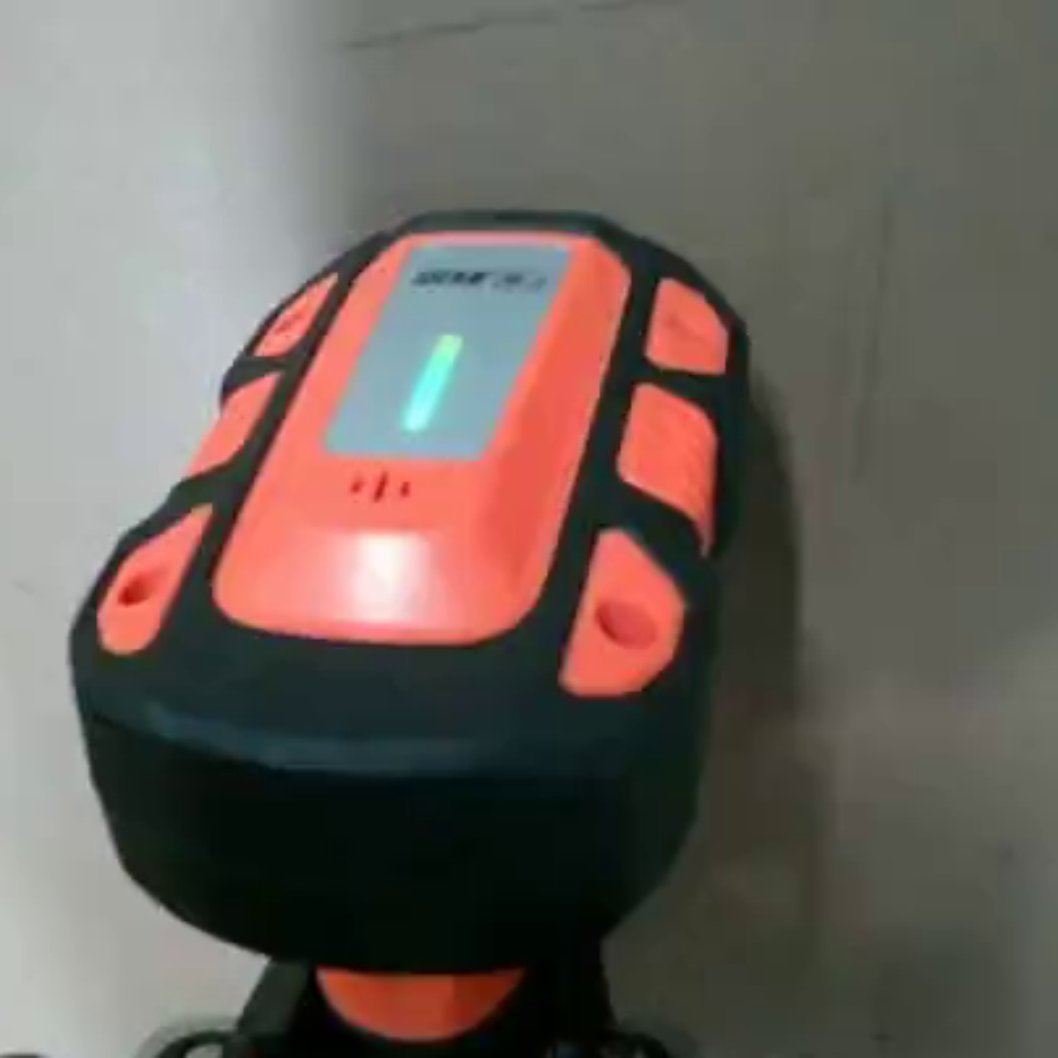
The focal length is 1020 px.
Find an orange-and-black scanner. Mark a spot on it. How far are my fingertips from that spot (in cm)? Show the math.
Where the fingertips would meet: pixel (445, 972), depth ≈ 15.6 cm
Orange-and-black scanner: pixel (394, 656), depth ≈ 9.0 cm
Forward = object depth - fingertip depth = 9.0 - 15.6 = -6.6 cm
Right of the fingertips ≈ -0.1 cm
Down from the fingertips ≈ -5.0 cm
Total distance = √(forward² + right² + down²) = √((-6.6)² + (-0.1)² + (-5.0)²) = 8.3 cm
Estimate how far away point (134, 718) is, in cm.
8.8
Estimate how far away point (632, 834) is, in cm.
8.9
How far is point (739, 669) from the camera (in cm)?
19.8
